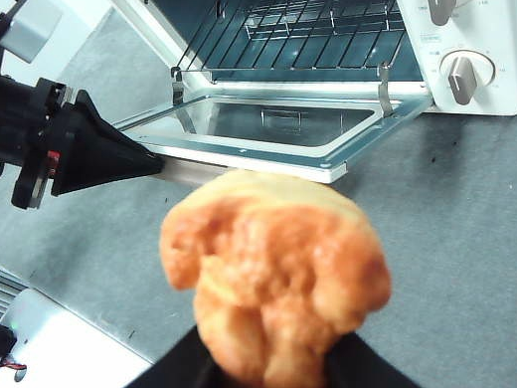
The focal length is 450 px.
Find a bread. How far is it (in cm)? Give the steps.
Position in the image: (276, 288)
Endpoints: (200, 335), (378, 238)
Span in pixels = √((378 − 200)² + (335 − 238)²) = 203 px
Real span ≈ 3.9 cm
Depth = focal length × real span ÷ span in pixels = 450 × 3.9 ÷ 203 = 8.6 cm
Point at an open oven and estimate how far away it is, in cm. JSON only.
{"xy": [459, 20], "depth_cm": 28.4}
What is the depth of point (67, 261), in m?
0.562
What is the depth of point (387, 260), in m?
0.358
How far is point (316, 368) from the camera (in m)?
0.082
